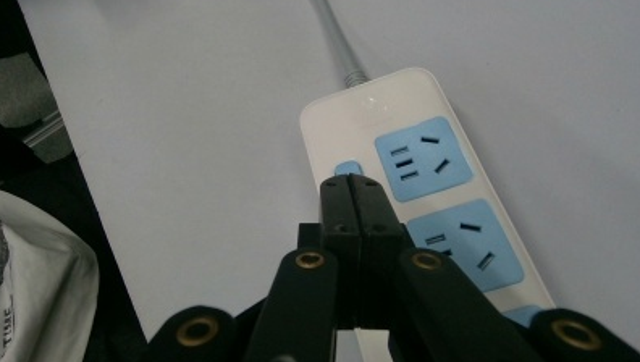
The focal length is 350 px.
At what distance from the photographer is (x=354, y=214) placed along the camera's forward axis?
80mm

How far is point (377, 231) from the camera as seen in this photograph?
0.074 metres

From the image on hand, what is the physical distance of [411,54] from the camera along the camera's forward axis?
0.693 ft

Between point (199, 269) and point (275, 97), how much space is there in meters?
0.112

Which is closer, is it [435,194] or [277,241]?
[435,194]

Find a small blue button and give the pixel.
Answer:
[346, 168]

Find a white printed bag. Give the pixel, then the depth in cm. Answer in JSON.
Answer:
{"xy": [25, 265], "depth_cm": 27.3}

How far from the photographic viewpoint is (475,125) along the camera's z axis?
185mm

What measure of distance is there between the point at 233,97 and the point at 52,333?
0.242 metres

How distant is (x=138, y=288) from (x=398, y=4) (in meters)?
0.235

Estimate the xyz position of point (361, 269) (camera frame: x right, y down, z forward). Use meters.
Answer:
(0.009, 0.018, 0.074)

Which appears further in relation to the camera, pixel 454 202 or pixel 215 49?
pixel 215 49

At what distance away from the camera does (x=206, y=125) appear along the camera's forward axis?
0.226 m

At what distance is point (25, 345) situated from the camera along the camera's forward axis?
0.820ft

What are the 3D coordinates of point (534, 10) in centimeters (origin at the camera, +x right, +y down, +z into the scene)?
(12.4, -9.9, 20.3)

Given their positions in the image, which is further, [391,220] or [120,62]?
[120,62]

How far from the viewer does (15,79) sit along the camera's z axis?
1414 millimetres

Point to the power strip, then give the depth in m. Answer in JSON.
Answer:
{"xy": [445, 193], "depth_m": 0.145}

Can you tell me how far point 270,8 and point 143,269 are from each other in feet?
0.644

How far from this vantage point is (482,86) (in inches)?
7.59
